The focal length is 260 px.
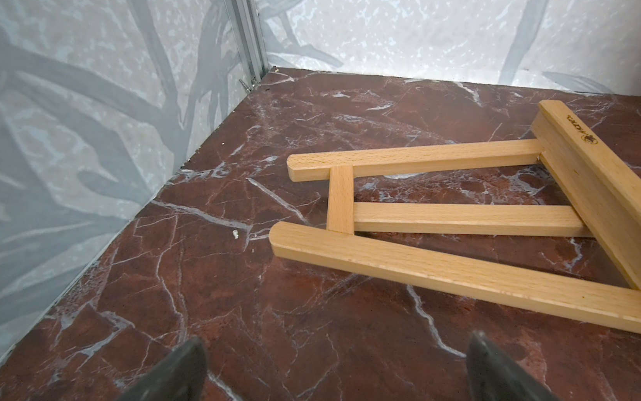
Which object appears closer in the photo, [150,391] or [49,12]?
[150,391]

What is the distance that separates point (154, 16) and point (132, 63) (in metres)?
0.06

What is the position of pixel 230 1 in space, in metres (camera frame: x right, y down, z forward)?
(-0.128, -0.265, 0.380)

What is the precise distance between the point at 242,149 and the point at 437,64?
0.30m

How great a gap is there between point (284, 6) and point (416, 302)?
41.6 centimetres

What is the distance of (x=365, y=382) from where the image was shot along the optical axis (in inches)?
5.71

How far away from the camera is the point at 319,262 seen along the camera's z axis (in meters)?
0.17

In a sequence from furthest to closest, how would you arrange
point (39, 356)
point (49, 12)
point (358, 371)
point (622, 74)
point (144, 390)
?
point (622, 74)
point (49, 12)
point (39, 356)
point (358, 371)
point (144, 390)

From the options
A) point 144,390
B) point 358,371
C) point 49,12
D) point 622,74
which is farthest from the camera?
point 622,74

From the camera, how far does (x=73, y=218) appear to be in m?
0.25

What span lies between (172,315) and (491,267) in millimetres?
208

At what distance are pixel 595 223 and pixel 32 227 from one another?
43.2 cm

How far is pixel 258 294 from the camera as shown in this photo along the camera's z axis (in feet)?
0.60

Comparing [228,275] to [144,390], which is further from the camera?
[228,275]

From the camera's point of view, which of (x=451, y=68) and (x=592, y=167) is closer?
(x=592, y=167)

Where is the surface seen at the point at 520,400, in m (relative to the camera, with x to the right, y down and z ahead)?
(0.051, 0.048, 0.064)

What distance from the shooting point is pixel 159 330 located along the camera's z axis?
175 millimetres

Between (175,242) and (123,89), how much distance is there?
0.17 m

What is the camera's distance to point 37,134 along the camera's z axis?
22.2 cm

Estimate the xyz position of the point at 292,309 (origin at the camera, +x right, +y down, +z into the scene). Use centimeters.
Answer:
(-1.8, 6.8, 17.5)

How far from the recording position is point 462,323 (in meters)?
0.16

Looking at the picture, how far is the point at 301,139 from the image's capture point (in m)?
0.29

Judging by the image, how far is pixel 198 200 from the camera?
0.809 ft
